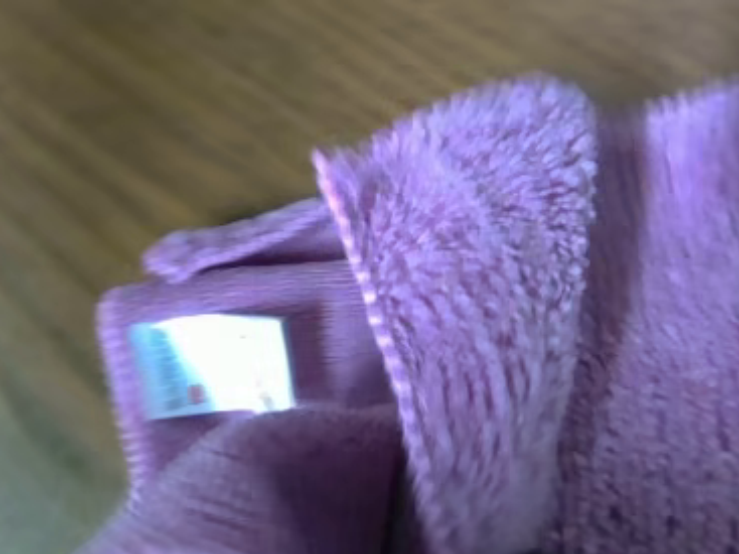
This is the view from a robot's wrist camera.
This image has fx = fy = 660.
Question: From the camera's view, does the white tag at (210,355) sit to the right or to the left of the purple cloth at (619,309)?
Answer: left

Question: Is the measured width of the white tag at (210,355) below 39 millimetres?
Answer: Yes.

